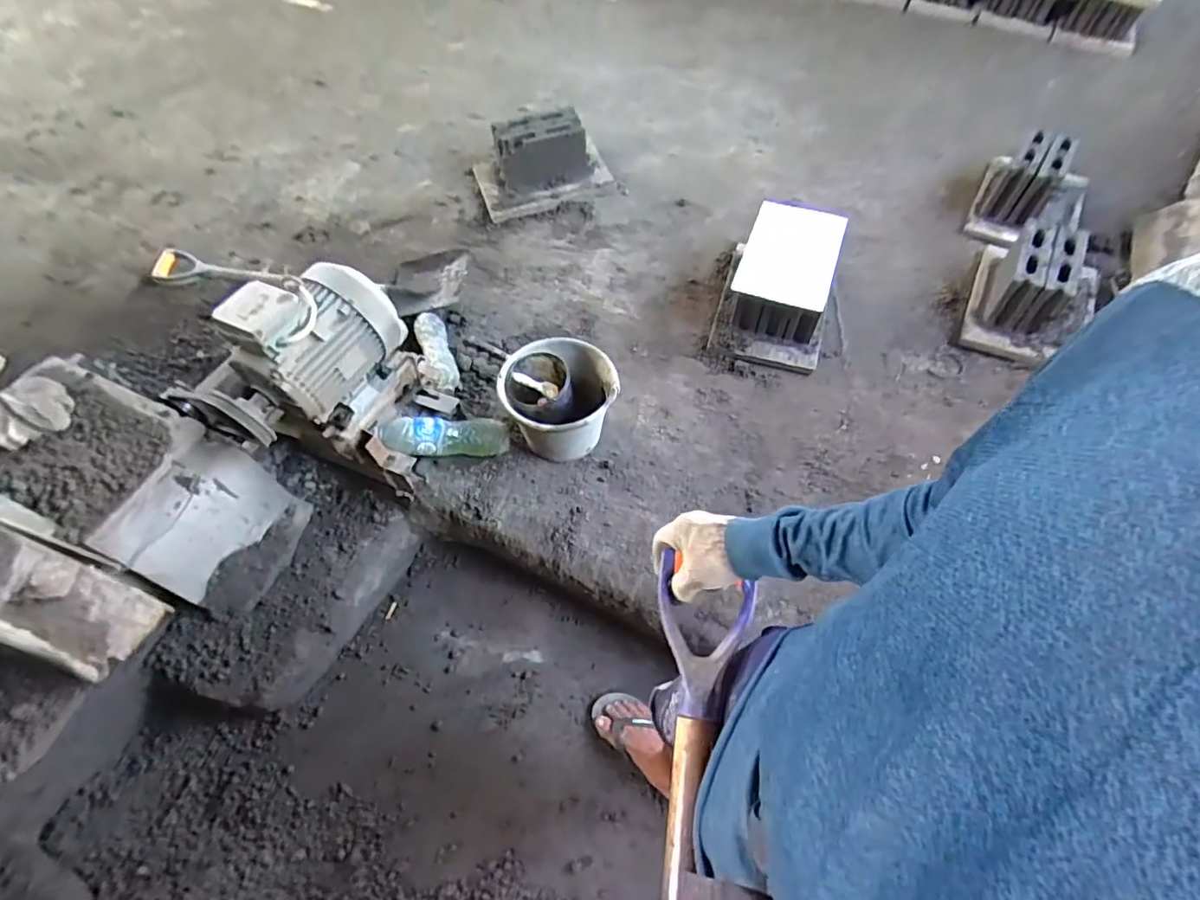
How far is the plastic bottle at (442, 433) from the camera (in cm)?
131.8
